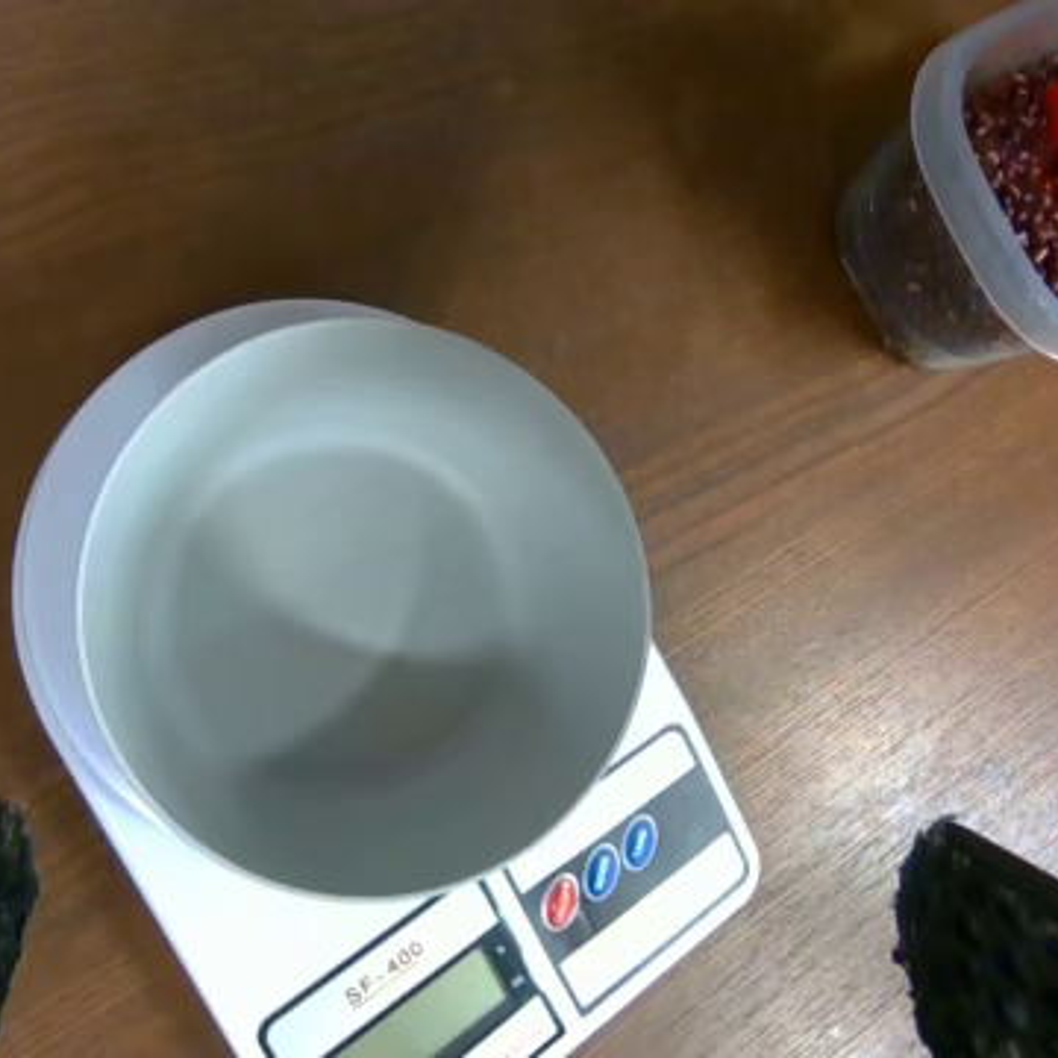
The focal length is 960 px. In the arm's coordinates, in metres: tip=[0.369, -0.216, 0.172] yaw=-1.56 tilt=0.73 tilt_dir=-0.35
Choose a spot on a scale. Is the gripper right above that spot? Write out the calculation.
Scale: at (486, 971)
Where the gripper would land: (304, 793)
Gap right in the image ≈ 0.055 m
Gap up in the image ≈ -0.049 m
Image right, in the arm's axes = (cos(yaw), sin(yaw)) = (cos(-1.56), sin(-1.56)) = (0.011, -1.000)
Image up, in the arm's axes = (-sin(yaw), cos(yaw)) = (1.000, 0.011)
Move = gap right × image right + gap up × image up = 0.055 × (0.011, -1.000) + (-0.049) × (1.000, 0.011) = (-0.048, -0.056) m
Target = tip + move = (0.369, -0.216) + (-0.048, -0.056) = (0.321, -0.272) m
Length of the move = √((-0.048)² + (-0.056)²) = 0.074 m
Lined up (within 0.02 m)? 0.074 ≥ 0.02, so no
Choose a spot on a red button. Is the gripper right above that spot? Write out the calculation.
Red button: at (562, 891)
Where the gripper would land: (304, 793)
Gap right in the image ≈ 0.077 m
Gap up in the image ≈ -0.029 m
Image right, in the arm's axes = (cos(yaw), sin(yaw)) = (cos(-1.56), sin(-1.56)) = (0.011, -1.000)
Image up, in the arm's axes = (-sin(yaw), cos(yaw)) = (1.000, 0.011)
Move = gap right × image right + gap up × image up = 0.077 × (0.011, -1.000) + (-0.029) × (1.000, 0.011) = (-0.028, -0.077) m
Target = tip + move = (0.369, -0.216) + (-0.028, -0.077) = (0.341, -0.293) m
Length of the move = √((-0.028)² + (-0.077)²) = 0.082 m
Lined up (within 0.02 m)? 0.082 ≥ 0.02, so no
